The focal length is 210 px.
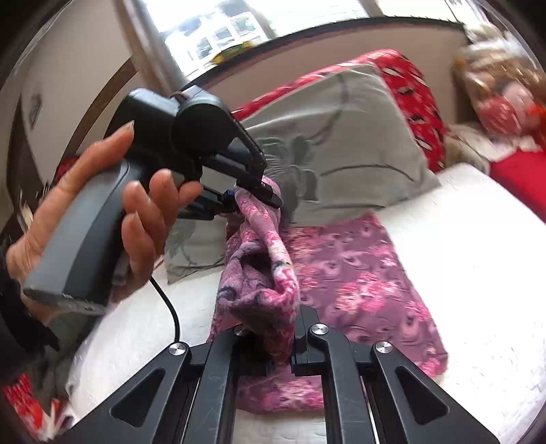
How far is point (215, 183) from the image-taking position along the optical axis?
0.353 meters

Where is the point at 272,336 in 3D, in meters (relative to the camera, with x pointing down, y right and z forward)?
(0.039, -0.002, 0.072)

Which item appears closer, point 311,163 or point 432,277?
point 432,277

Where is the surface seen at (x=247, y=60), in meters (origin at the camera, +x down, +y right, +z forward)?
(-0.611, -0.102, 0.550)

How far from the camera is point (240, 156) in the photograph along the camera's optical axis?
0.167 meters

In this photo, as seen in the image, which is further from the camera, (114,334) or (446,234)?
(114,334)

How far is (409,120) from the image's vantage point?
0.357 m

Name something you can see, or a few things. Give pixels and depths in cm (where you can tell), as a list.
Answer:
- red patterned cushion (410,92): 33.3 cm
- black cable (171,307)
- white bed (478,260)

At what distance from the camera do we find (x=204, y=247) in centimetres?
40.4

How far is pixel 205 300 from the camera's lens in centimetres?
31.6

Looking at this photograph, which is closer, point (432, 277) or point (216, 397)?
point (216, 397)

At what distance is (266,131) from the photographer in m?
0.352

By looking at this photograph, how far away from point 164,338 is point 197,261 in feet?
0.582

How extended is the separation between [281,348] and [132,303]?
52.1 cm

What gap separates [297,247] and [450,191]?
0.965ft

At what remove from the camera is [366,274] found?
0.224 metres

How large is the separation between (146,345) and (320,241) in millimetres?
336

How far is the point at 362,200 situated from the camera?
337 mm
